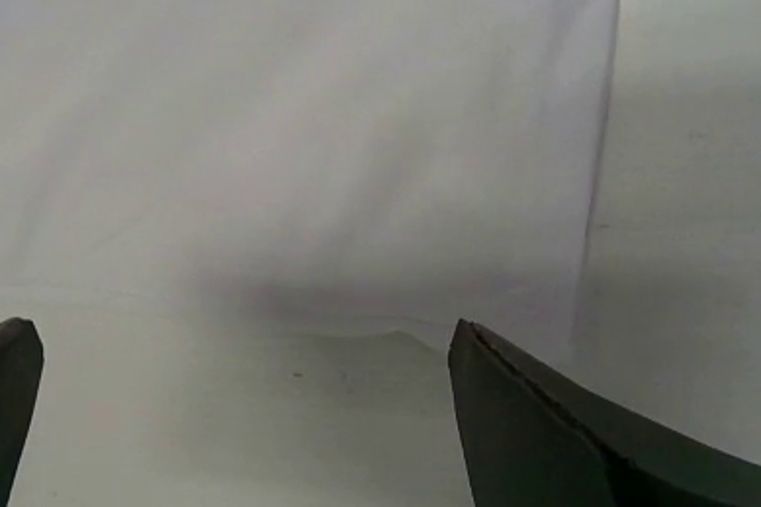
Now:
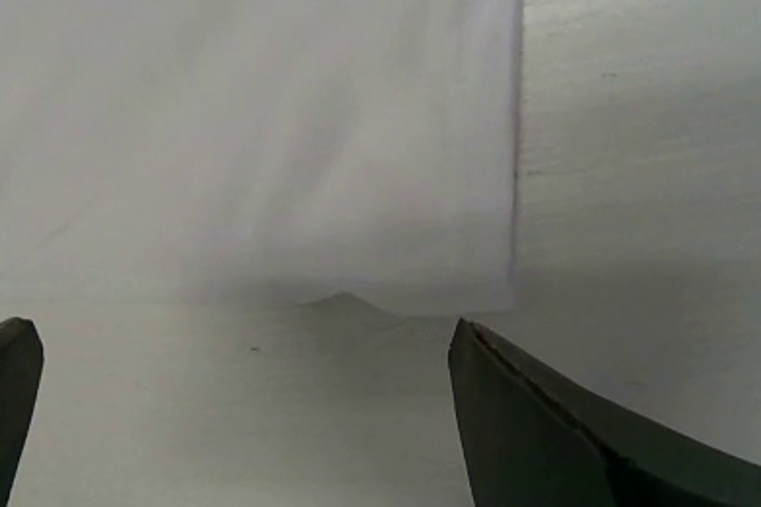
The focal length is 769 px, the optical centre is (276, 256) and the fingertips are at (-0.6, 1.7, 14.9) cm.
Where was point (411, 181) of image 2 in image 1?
[482, 215]
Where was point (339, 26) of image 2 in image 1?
[421, 58]
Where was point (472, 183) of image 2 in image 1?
[545, 216]
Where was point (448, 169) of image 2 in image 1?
[522, 206]
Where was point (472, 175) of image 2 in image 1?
[546, 209]
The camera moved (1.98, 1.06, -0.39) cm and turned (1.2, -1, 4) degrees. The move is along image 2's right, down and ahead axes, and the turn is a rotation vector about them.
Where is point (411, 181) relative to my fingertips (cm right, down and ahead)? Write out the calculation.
In image 1: (482, 215)
Lens distortion: small
Without the rotation = (482, 215) rotated by (-1.2, 1, -4) degrees = (493, 216)
Shift in x = 493 - 411 = 82 px
Pixels from centre = 493 - 276 = 217 px
Depth = (focal length * move right - pixels from centre * move ahead) / shift = (769 * 1.98 - 217 * (-0.39)) / 82 = (1522.62 - (-84.63)) / 82 = 1607.25 / 82 = 19.6 cm
Right of the camera = (x - centre x) * depth / focal length = (411 - 276) * 19.6 / 769 = 3.4 cm
Down from the camera = (y - centre y) * depth / focal length = (181 - 256) * 19.6 / 769 = -1.9 cm
From the fingertips = (right, down, depth) - fingertips = (3.4, -1.9, 19.6) - (-0.6, 1.7, 14.9) = (4.0, -3.6, 4.7) cm
Would closing now pinch that exact spot? no
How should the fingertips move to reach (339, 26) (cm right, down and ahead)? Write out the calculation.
In image 1: (421, 58)
Lens distortion: small
Without the rotation = (421, 58) rotated by (-1.2, 1, -4) degrees = (421, 64)
Shift in x = 421 - 339 = 82 px
Pixels from centre = 421 - 276 = 145 px
Depth = (focal length * move right - pixels from centre * move ahead) / shift = (769 * 1.98 - 145 * (-0.39)) / 82 = (1522.62 - (-56.55)) / 82 = 1579.17 / 82 = 19.3 cm
Right of the camera = (x - centre x) * depth / focal length = (339 - 276) * 19.3 / 769 = 1.6 cm
Down from the camera = (y - centre y) * depth / focal length = (26 - 256) * 19.3 / 769 = -5.8 cm
From the fingertips = (right, down, depth) - fingertips = (1.6, -5.8, 19.3) - (-0.6, 1.7, 14.9) = (2.2, -7.5, 4.4) cm
Would closing now pinch that exact spot? no
